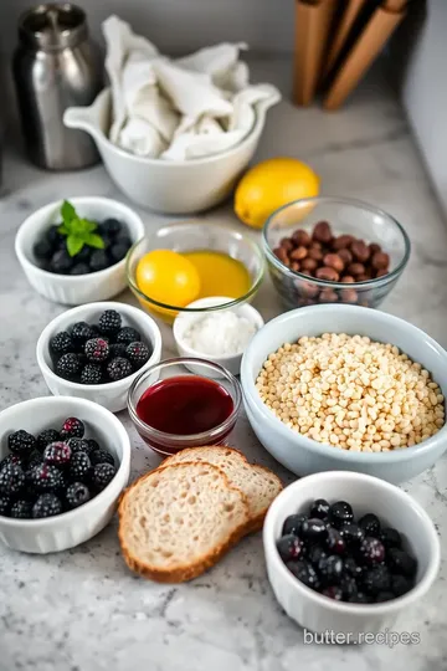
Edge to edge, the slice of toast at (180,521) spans 8.0 centimetres.
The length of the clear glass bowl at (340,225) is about 11.1 centimetres.
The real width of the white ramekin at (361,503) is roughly 10.1 centimetres.
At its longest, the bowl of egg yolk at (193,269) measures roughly 10.2 centimetres.
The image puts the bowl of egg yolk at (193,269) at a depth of 88.1 centimetres.
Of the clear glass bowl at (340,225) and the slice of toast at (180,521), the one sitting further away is the clear glass bowl.
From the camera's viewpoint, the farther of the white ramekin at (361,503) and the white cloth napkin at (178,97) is the white cloth napkin.
